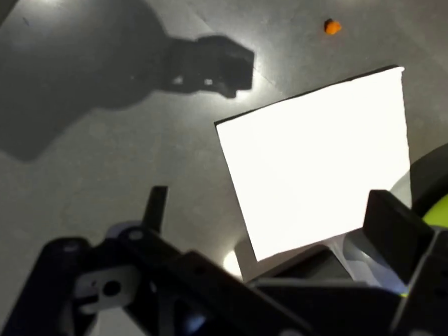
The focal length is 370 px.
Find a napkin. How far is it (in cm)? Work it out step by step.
Location: (316, 158)
Edge pixels: (235, 191), (406, 137)
Size in the image = √((406 - 235)² + (191 - 137)²) = 179 px
True size ≈ 16.1 cm
Distance = focal length · true size / size in the image = 370 · 16.1 / 179 = 33.3 cm
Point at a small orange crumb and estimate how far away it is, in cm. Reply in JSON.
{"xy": [333, 26], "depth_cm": 28.3}
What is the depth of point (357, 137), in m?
0.324
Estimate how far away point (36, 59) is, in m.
0.277
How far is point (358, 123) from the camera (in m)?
0.320
